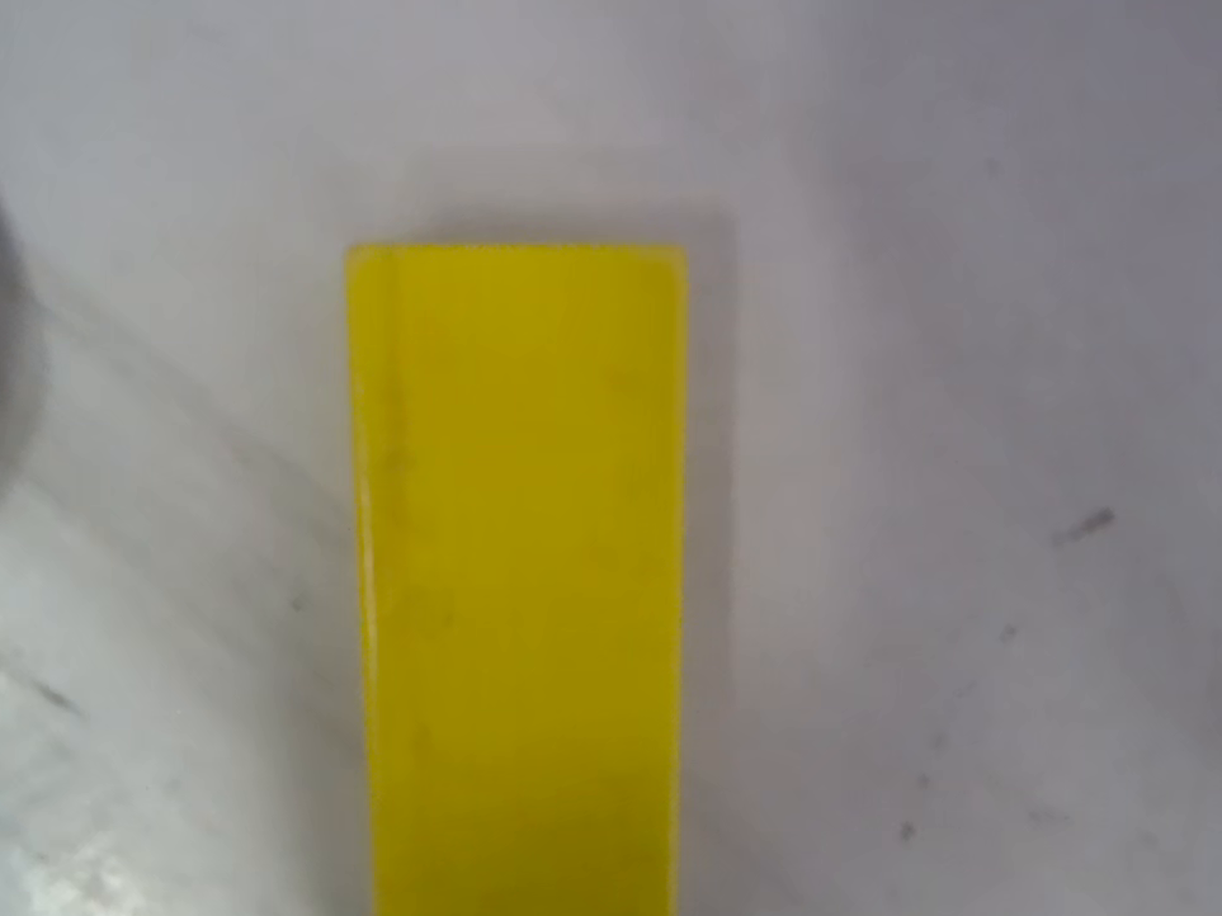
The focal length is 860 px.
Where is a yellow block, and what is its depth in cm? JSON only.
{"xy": [519, 349], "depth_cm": 7.4}
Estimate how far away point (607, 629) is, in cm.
7.9
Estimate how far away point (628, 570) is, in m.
0.078
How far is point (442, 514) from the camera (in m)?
0.076
